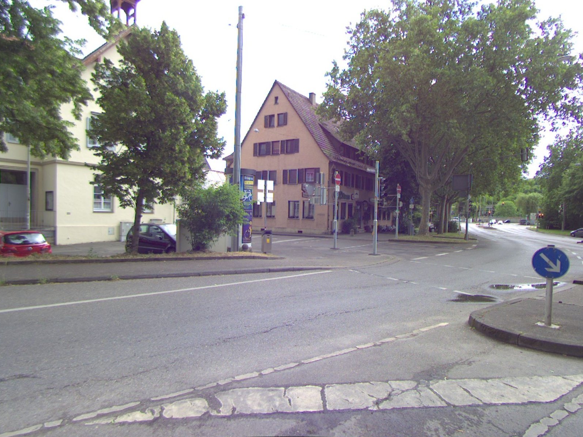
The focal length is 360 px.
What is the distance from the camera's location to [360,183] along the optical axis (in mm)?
39065

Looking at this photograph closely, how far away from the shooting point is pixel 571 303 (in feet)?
19.7

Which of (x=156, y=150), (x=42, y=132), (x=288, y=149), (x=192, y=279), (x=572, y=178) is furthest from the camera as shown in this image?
(x=572, y=178)

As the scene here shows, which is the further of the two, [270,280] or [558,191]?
[558,191]

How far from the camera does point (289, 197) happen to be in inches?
1362

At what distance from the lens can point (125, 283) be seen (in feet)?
24.8

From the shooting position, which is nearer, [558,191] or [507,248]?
[507,248]

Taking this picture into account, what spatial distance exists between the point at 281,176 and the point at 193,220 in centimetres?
2325

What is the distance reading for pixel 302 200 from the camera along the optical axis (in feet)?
112

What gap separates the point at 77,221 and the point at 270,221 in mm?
18087

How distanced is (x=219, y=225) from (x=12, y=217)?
16888 millimetres

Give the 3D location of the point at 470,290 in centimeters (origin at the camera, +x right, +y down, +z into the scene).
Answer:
(395, 153, 794)

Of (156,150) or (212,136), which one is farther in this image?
(212,136)

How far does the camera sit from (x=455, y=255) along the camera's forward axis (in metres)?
16.0

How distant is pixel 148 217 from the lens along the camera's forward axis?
80.2ft

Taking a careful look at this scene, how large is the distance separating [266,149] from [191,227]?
2480 cm

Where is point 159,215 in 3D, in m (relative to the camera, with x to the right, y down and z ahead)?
(-9.30, -0.19, 25.08)

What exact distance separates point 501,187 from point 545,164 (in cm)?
3402

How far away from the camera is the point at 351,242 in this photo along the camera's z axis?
74.7ft

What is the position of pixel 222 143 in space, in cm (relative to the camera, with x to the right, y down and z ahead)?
(-225, -235, 1172)

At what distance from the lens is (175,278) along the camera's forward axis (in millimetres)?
8322

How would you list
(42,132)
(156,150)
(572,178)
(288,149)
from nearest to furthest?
(156,150) → (42,132) → (288,149) → (572,178)

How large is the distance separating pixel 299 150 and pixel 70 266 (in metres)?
27.1
